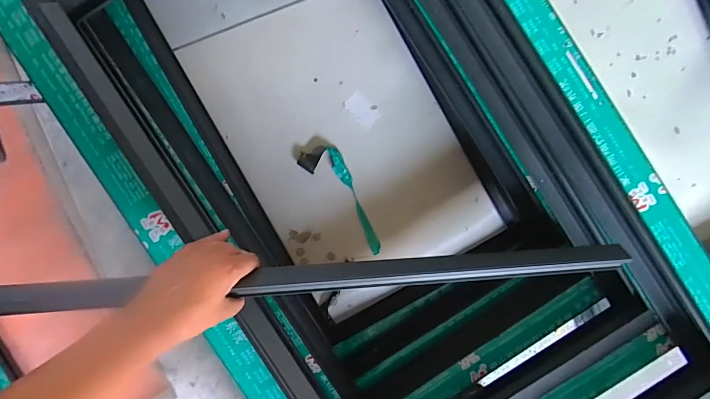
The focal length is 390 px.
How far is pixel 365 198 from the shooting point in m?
0.881

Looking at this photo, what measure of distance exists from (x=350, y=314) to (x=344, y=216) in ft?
0.721

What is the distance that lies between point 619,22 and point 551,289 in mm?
649

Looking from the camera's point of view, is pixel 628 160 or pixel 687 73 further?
pixel 687 73

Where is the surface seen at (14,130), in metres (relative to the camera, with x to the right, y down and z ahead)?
(-0.726, -0.148, 0.835)

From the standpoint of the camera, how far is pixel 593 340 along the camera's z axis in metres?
0.579

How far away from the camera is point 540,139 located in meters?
0.568

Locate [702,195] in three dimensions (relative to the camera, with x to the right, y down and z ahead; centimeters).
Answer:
(80.2, -1.0, 90.4)

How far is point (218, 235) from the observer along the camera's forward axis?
18.06 inches

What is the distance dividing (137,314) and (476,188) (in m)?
0.720

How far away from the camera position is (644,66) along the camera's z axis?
881 millimetres

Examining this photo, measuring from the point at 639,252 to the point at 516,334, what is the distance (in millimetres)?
213

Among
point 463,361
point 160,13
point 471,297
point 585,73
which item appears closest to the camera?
point 585,73

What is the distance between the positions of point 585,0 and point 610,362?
759mm

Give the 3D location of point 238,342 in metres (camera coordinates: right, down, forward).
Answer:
(-0.143, 0.177, 0.483)

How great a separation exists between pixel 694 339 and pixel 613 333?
0.090 metres

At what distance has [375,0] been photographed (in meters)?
0.861

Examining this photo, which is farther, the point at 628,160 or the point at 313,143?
the point at 313,143

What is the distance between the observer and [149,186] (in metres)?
0.469

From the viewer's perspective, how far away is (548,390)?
0.578 meters

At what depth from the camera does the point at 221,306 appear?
389 millimetres

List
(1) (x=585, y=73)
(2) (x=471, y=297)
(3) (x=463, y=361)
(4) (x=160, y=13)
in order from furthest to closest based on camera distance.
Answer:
1. (4) (x=160, y=13)
2. (2) (x=471, y=297)
3. (3) (x=463, y=361)
4. (1) (x=585, y=73)

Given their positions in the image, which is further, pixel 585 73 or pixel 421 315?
pixel 421 315
